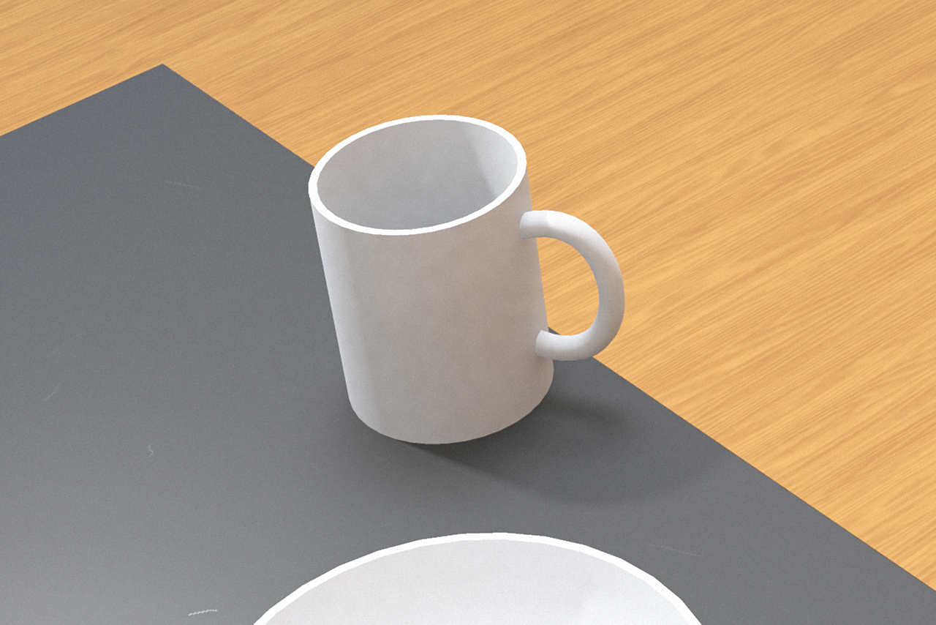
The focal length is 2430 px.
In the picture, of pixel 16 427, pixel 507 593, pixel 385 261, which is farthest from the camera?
pixel 16 427

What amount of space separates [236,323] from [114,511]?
122 mm

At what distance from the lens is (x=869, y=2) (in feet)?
8.393

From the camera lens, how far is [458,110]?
8.154ft

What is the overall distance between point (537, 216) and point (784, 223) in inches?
53.97

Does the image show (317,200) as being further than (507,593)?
Yes

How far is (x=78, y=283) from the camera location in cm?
105.9

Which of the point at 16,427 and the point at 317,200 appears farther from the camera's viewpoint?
the point at 16,427

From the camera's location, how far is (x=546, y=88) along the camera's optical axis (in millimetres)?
2499

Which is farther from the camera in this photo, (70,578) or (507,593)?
(70,578)

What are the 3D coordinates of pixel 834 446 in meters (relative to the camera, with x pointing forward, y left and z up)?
(1.976, -0.298, -0.109)

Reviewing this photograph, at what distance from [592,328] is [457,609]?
15.1 centimetres

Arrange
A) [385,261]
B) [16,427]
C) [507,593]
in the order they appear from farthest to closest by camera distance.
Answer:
[16,427] → [385,261] → [507,593]

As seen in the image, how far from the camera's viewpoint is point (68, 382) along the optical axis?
1000mm

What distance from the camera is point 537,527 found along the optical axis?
0.889m

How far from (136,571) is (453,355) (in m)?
0.142

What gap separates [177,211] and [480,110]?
4.590 feet

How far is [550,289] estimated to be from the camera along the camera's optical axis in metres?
2.207

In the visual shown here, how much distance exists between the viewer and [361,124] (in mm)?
2487

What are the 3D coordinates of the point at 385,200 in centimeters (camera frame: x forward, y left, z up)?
(96.0, 3.2, 4.4)

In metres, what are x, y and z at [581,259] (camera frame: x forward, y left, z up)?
(2.239, -0.105, 0.049)

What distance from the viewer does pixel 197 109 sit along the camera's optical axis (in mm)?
1169

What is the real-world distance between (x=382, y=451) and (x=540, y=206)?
1.397 meters
